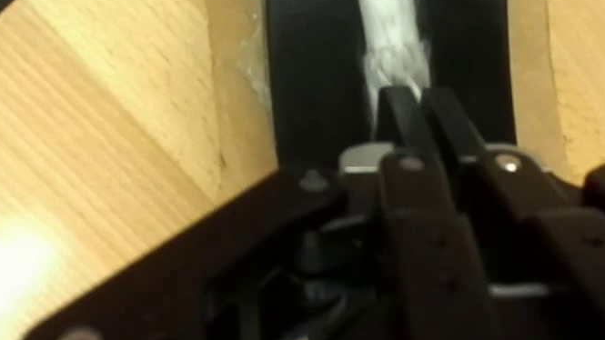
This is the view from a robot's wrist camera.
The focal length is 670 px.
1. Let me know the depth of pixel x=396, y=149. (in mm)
135mm.
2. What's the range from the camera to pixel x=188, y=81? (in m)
0.24m.
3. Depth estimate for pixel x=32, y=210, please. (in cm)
25cm.
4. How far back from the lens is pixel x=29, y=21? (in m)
0.24m.
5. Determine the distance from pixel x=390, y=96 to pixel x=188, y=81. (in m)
0.11m.
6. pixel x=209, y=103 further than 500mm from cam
No.
